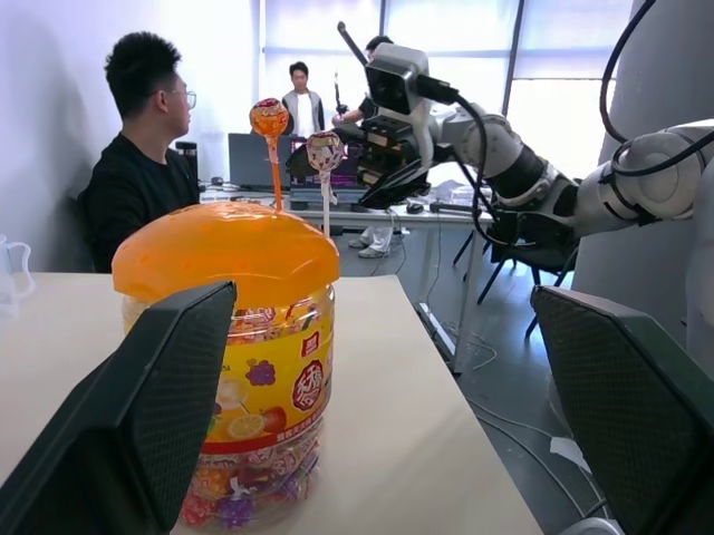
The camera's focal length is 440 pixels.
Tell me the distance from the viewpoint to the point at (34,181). 84.5 cm, roughly.
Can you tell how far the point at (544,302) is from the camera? Its depth is about 9.9 cm.
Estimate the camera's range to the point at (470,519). 31.4 cm or so.
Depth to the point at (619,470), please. Depth: 7.0 cm.
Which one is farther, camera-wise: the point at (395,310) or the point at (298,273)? The point at (395,310) sits farther back.
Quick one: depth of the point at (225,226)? 25.0 cm, roughly.
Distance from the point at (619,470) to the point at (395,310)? About 59.2 cm.
